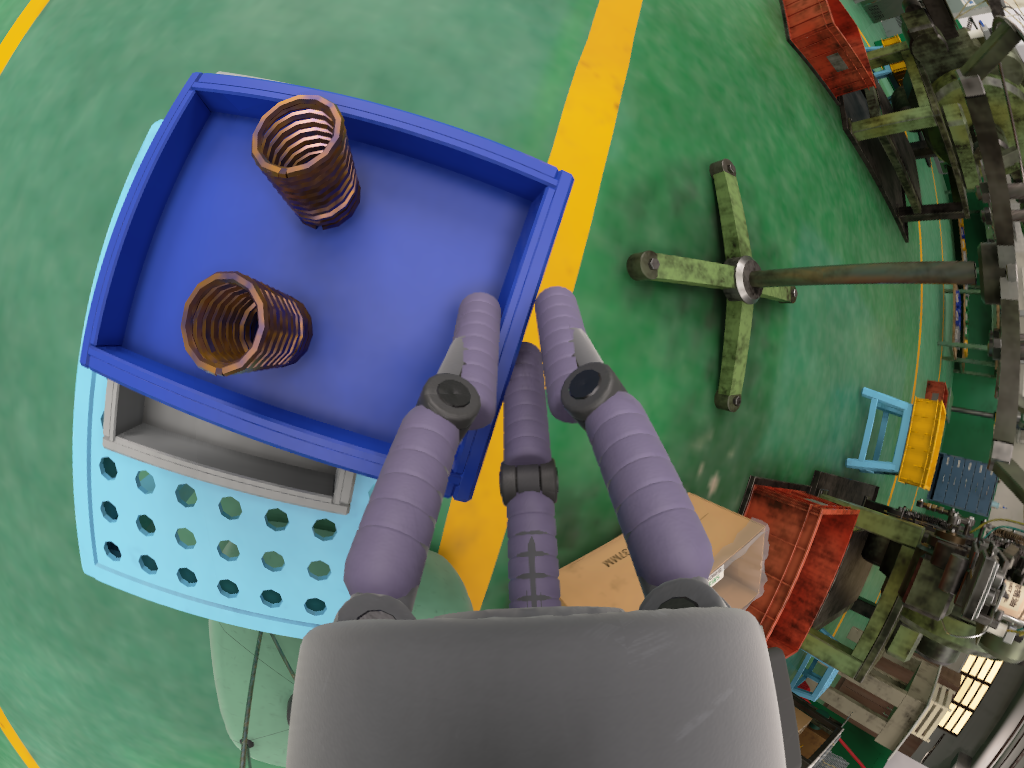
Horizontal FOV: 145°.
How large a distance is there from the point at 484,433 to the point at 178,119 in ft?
0.54

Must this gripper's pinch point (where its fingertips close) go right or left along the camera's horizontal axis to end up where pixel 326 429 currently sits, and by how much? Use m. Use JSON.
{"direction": "left", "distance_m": 0.064}

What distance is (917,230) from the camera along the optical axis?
1935 mm

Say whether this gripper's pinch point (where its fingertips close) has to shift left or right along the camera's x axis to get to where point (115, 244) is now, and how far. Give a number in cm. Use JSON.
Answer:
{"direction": "left", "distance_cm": 14.4}

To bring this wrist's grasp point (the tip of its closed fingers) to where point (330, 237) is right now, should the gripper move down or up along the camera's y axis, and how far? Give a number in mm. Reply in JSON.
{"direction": "up", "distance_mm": 39}

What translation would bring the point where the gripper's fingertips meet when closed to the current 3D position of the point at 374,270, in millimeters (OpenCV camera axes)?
(-51, -27, 3)

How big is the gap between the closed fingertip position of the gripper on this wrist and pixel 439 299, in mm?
35

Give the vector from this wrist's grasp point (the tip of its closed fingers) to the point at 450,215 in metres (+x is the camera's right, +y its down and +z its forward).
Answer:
(-0.025, -0.048, 0.008)

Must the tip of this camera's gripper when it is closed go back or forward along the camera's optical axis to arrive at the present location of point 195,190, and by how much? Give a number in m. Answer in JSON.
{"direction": "back", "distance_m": 0.019}

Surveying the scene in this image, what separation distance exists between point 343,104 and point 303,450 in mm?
116

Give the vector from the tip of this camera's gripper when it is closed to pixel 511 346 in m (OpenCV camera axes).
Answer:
(-0.003, 0.001, -0.001)

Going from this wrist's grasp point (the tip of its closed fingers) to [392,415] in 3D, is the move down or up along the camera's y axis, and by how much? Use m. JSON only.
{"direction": "down", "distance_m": 0.024}

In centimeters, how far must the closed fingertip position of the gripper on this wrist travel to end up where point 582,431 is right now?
69.1

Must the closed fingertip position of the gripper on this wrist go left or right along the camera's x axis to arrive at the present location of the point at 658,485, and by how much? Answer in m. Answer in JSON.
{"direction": "right", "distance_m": 0.023}

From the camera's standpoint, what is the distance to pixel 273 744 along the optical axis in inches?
16.48

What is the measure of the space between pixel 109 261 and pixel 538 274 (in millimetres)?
157

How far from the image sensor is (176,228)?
11.0cm

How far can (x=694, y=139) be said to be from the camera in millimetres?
841

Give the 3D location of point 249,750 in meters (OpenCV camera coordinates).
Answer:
(-0.455, 0.636, 0.384)

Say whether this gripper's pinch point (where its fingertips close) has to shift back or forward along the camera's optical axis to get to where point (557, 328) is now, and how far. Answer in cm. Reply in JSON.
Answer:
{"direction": "back", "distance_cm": 1.9}
